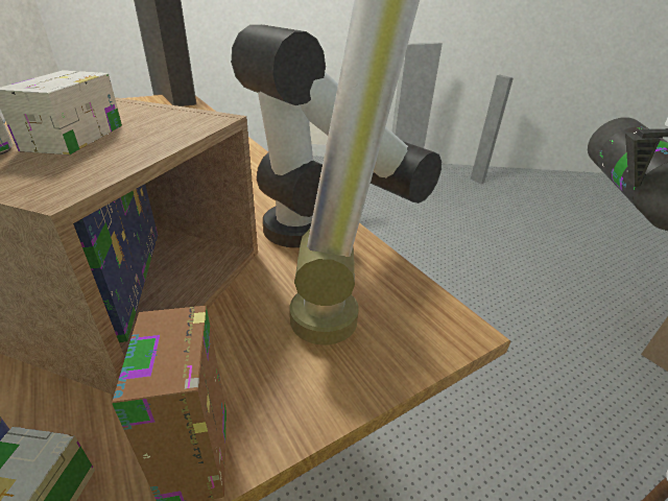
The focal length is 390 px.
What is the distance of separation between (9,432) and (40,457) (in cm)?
4.9

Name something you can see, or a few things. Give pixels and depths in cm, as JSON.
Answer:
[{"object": "box", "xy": [174, 404], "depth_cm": 30.7}]

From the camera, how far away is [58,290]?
0.40 meters

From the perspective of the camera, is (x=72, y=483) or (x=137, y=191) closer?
(x=72, y=483)

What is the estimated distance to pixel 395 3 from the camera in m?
0.35

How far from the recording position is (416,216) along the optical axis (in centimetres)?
280.9

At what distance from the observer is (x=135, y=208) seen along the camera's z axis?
2.088ft

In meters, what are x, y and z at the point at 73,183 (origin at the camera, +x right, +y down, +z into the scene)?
(-0.265, -0.068, 0.398)

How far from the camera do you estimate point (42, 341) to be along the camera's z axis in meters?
0.48

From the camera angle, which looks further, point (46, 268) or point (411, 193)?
point (411, 193)

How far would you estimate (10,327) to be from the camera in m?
0.49

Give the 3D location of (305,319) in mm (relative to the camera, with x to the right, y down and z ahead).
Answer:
(-42, 101, 570)

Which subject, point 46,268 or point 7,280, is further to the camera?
point 7,280

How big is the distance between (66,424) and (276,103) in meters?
0.53

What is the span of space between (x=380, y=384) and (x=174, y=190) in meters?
0.50

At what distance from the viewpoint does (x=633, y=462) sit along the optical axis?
1381 millimetres

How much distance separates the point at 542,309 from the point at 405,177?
166.0 cm

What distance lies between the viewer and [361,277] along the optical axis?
716 mm
